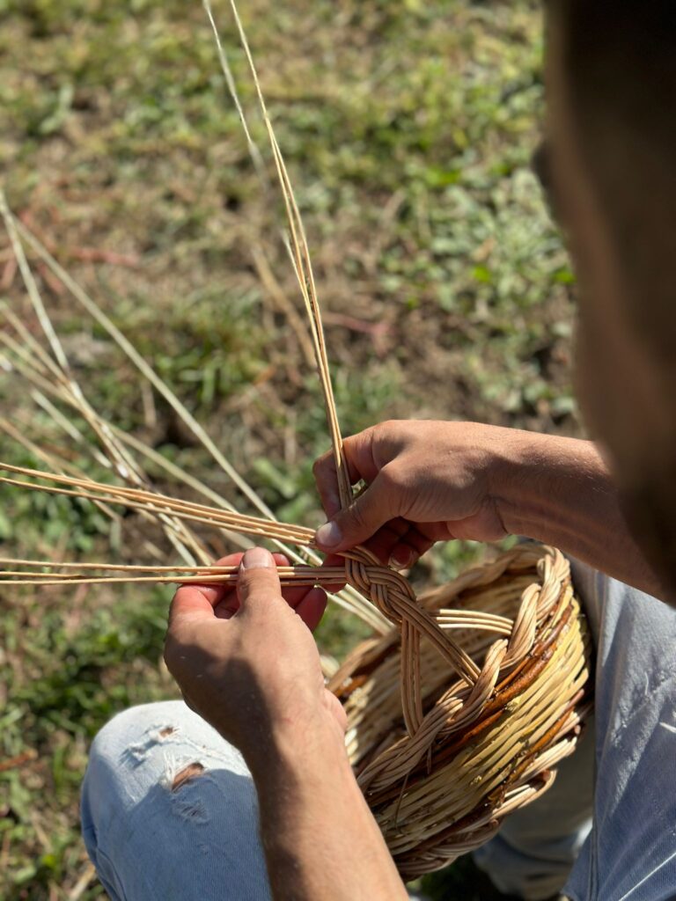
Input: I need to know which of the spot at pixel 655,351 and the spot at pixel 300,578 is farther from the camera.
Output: It would be the spot at pixel 300,578.
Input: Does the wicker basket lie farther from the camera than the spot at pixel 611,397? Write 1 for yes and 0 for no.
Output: 1
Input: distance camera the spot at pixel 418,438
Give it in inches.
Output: The depth is 41.4in.
